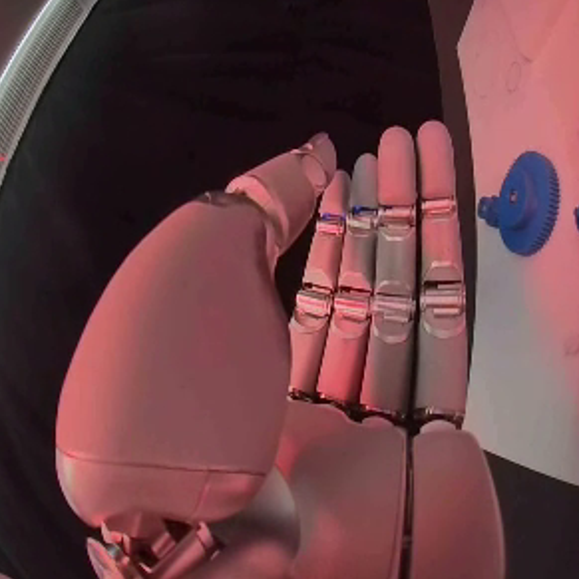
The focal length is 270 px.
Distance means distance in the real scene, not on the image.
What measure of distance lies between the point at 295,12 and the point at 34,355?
1356 millimetres

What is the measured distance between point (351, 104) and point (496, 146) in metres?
0.60

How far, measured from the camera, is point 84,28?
0.91m

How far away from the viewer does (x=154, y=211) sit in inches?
27.49

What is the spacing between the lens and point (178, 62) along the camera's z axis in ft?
2.55

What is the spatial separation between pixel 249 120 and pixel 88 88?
0.80 meters

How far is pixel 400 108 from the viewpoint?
2.255 feet

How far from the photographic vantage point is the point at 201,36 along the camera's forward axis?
0.79 metres

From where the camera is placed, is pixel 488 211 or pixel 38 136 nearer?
pixel 488 211

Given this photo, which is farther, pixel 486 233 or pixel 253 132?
pixel 253 132

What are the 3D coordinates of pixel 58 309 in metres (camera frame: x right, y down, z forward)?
(-0.745, 0.079, 0.685)

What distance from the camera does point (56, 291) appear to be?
69.1cm

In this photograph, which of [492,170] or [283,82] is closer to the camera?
[492,170]

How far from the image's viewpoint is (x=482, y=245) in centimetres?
21.7

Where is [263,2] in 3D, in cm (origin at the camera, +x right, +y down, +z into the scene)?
(-7.9, -86.6, 78.7)

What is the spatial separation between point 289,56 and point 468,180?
2.399 ft

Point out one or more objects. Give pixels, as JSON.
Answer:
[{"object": "board", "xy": [558, 106]}]

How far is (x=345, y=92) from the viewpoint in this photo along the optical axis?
70.6 centimetres
